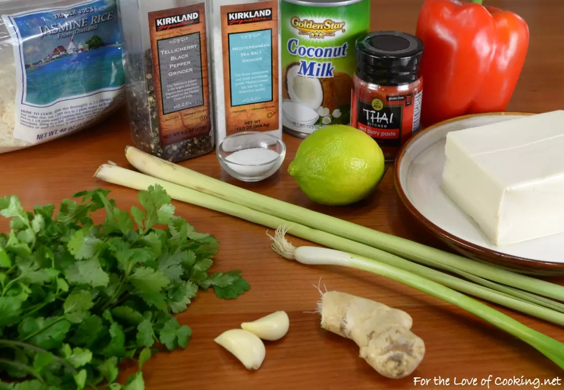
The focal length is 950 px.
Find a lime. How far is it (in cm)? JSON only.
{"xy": [338, 165], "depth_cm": 65.1}
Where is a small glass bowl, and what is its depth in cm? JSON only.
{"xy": [252, 156], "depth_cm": 71.4}
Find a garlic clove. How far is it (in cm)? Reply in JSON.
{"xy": [243, 347], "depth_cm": 56.3}
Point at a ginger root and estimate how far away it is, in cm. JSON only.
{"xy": [374, 332], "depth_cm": 55.6}
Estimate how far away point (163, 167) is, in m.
0.698
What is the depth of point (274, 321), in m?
0.575
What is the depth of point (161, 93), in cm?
70.3
